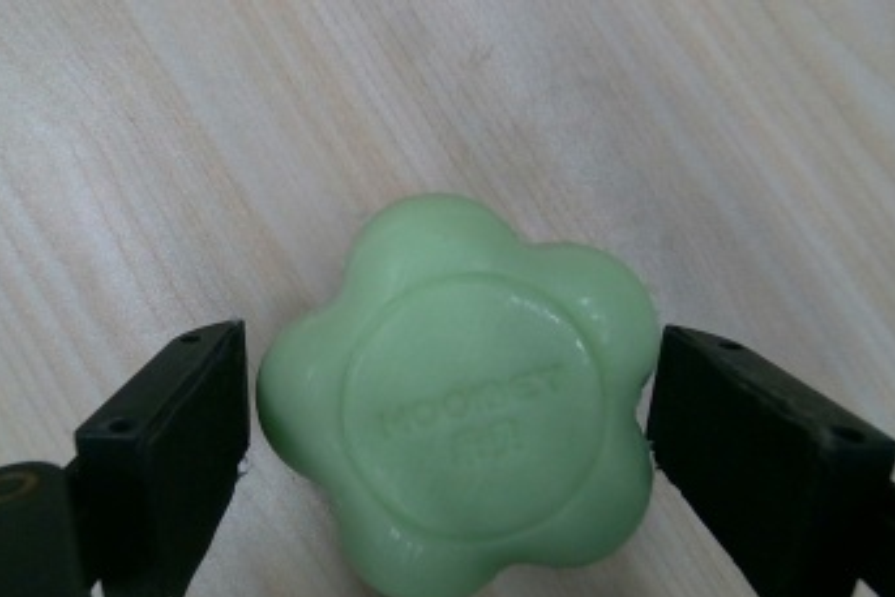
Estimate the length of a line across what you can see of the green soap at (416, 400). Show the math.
Physical size: about 5.6 cm
Endpoints: (259, 400), (637, 400)
Apparent size = 637 - 259 = 378 px
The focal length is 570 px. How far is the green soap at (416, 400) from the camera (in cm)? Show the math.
Depth = focal length * physical size / apparent size = 570 * 5.6 / 378 = 8.4 cm
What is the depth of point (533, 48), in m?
0.116
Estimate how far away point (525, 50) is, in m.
0.116
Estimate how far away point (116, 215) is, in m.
0.116
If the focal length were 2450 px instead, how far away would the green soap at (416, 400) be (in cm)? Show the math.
Depth = focal length * physical size / apparent size = 2450 * 5.6 / 378 = 36.3 cm
